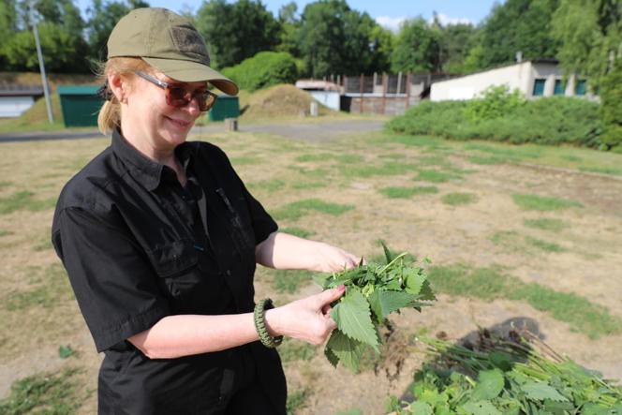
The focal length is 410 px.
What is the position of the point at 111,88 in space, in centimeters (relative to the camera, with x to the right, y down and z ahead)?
(-78, -46, 159)

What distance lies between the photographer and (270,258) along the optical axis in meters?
2.15

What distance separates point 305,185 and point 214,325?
8149 mm

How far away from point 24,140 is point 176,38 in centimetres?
2199

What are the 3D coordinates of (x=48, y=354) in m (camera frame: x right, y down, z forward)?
(-2.28, 1.27, 3.55)

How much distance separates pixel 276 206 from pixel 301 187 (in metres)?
1.60

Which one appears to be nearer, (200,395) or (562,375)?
(200,395)

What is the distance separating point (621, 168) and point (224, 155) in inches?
529

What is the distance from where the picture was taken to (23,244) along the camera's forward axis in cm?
604

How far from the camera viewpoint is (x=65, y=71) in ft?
176

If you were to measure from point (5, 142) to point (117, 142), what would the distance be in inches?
836

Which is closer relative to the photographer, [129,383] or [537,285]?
[129,383]

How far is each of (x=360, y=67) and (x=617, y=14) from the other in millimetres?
50733

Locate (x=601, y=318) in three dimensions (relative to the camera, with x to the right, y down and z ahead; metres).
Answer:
(2.89, 1.11, 4.07)

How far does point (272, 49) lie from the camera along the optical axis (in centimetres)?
6200

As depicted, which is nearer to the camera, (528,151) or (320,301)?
(320,301)

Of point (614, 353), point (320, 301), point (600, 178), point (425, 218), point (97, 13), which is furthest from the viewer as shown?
point (97, 13)

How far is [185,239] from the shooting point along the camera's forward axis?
153 cm

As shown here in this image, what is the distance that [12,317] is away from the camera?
4.11m

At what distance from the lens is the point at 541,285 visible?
477 cm

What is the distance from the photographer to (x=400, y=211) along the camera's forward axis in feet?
24.6

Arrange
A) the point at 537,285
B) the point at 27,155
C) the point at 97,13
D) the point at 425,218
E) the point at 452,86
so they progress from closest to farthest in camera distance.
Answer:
the point at 537,285
the point at 425,218
the point at 27,155
the point at 452,86
the point at 97,13

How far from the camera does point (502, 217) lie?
23.5 feet
